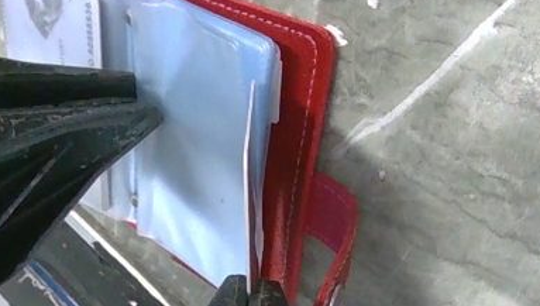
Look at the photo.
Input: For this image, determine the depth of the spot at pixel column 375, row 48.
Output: 15.4 centimetres.
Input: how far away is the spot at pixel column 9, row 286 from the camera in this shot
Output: The camera is 36.0 centimetres from the spot at pixel column 9, row 286.
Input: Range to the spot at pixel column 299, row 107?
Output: Depth: 17.4 centimetres.
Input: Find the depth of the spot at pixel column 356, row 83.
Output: It's roughly 16.1 centimetres from the lens.
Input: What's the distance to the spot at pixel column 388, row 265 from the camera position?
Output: The depth is 17.1 centimetres.
